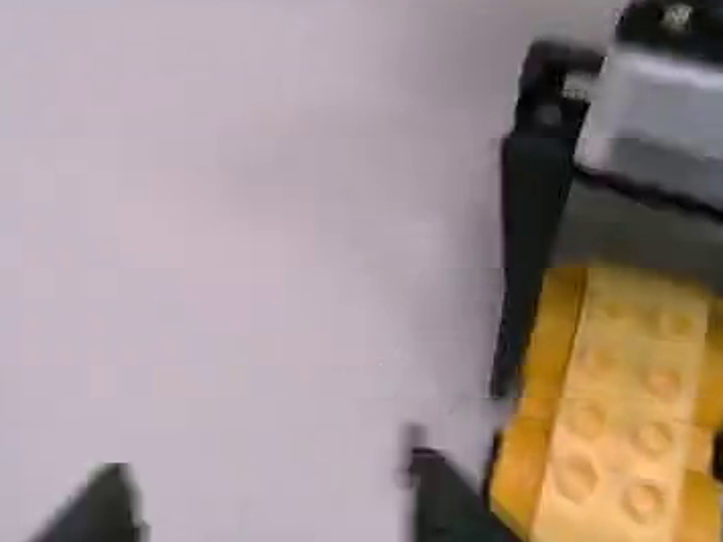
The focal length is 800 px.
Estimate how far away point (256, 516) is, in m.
0.246
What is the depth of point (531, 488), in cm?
20.5
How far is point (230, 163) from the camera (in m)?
0.318
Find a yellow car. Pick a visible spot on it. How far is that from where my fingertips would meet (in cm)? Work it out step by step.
Where the fingertips would meet: pixel (271, 498), depth ≈ 9.5 cm
Yellow car: pixel (622, 429), depth ≈ 20.3 cm
Ahead = object depth - fingertip depth = 20.3 - 9.5 = 10.8 cm
Right of the fingertips ≈ 9.1 cm
Down from the fingertips ≈ 2.2 cm
Total distance = sqrt(ahead^2 + right^2 + down^2) = sqrt(10.8^2 + 9.1^2 + 2.2^2) = 14.3 cm
